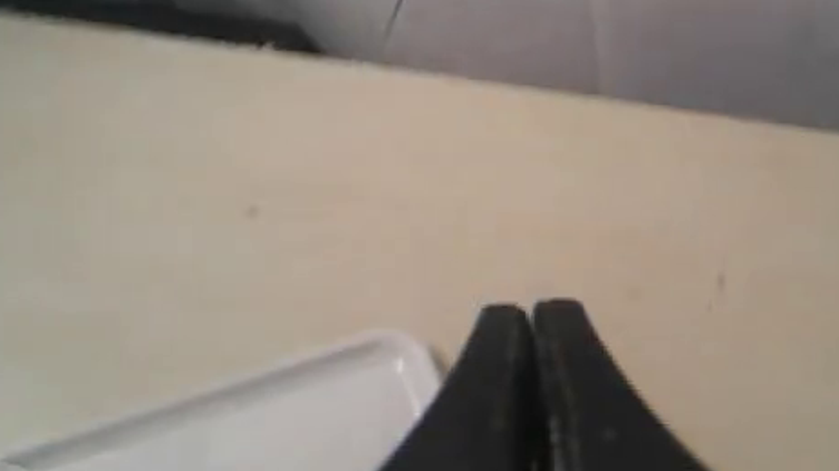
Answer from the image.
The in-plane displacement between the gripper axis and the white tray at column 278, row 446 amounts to 135 millimetres to the left and 268 millimetres down.
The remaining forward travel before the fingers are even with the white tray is 310 millimetres.
